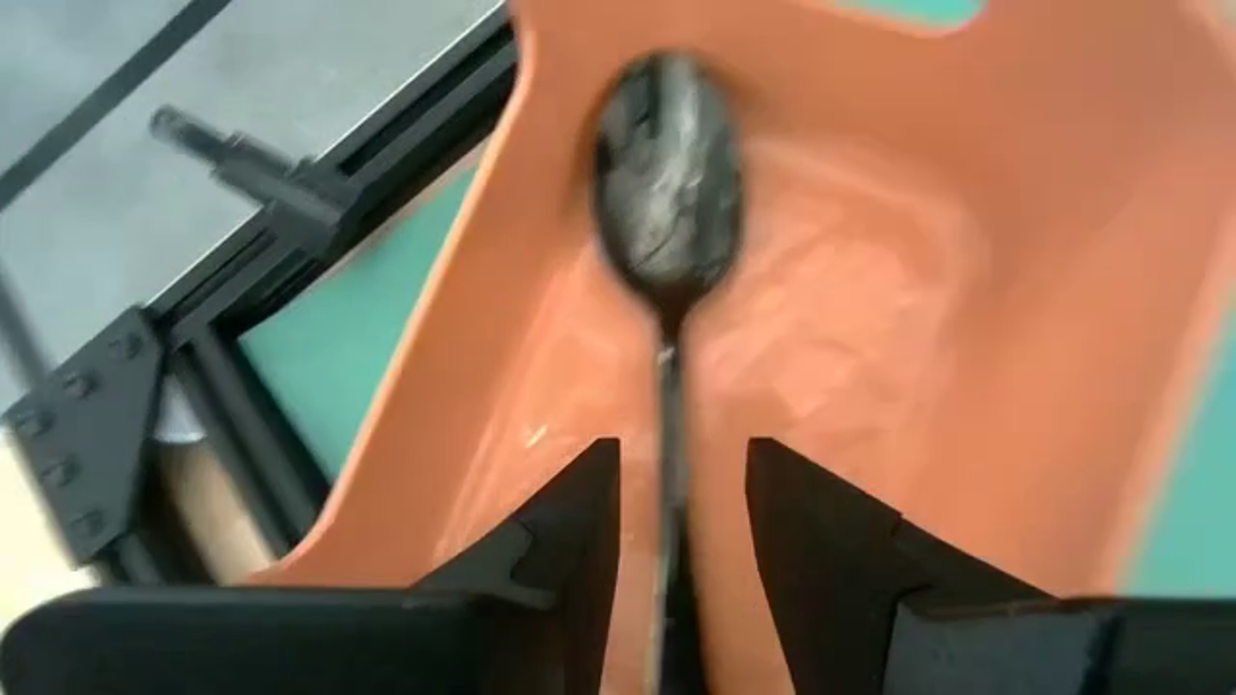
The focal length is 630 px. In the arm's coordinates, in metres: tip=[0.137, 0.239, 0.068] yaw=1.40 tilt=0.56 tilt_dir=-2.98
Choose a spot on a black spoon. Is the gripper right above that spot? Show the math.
Black spoon: pixel (667, 192)
Going straight down, the gripper lands at: (711, 463)
Error right in the picture ≈ -0.008 m
Error up in the picture ≈ 0.072 m
Picture right, in the arm's axes = (cos(yaw), sin(yaw)) = (cos(1.40), sin(1.40)) = (0.170, 0.985)
Picture up, in the arm's axes = (-sin(yaw), cos(yaw)) = (-0.985, 0.170)
Move = error right × picture right + error up × picture up = -0.008 × (0.170, 0.985) + 0.072 × (-0.985, 0.170) = (-0.072, 0.004) m
Goal = tip + move = (0.137, 0.239) + (-0.072, 0.004) = (0.065, 0.243) m
Distance to move = √((-0.072)² + 0.004²) = 0.072 m
Lined up (within 0.02 m)? 0.072 ≥ 0.02, so no
